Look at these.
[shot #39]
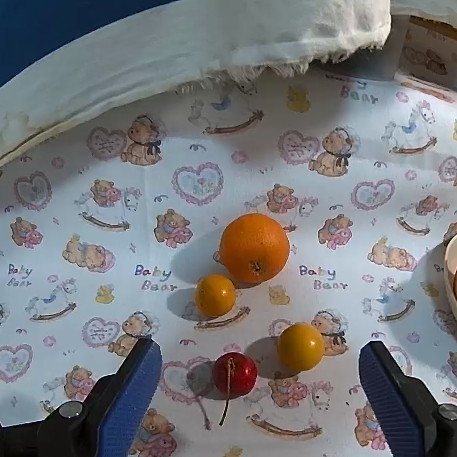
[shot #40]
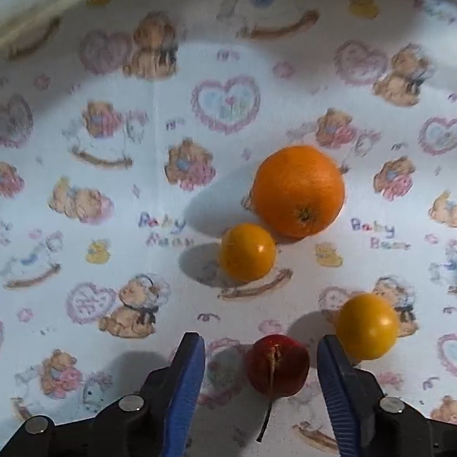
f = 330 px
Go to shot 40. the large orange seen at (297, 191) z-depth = 16.0 cm
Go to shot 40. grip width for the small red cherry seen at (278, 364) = 2.6 cm
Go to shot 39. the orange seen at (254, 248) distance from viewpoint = 22.3 cm
